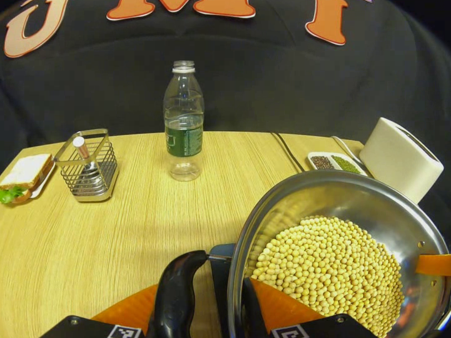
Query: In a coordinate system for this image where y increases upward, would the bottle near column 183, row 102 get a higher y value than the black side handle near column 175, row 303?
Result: Yes
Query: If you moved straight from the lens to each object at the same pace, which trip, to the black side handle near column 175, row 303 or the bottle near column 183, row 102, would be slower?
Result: The bottle
